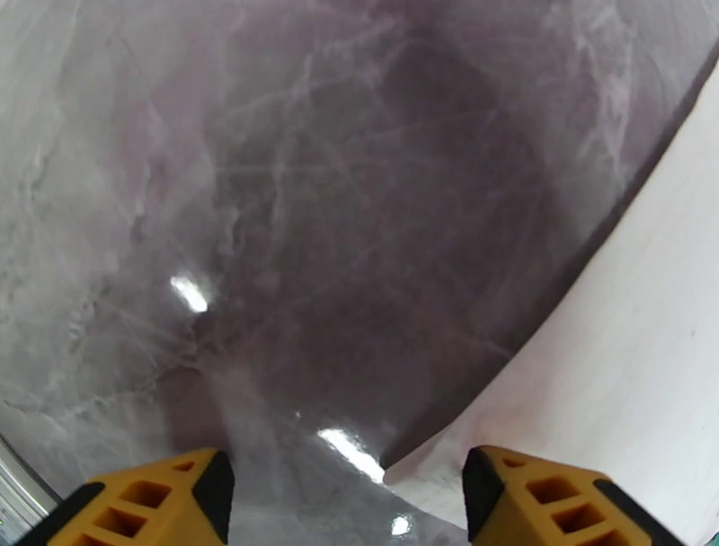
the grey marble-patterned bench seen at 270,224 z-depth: 7.9 cm
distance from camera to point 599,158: 7.9 cm
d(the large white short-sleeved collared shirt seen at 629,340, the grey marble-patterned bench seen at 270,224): 11.3 cm
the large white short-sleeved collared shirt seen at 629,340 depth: 9.4 cm
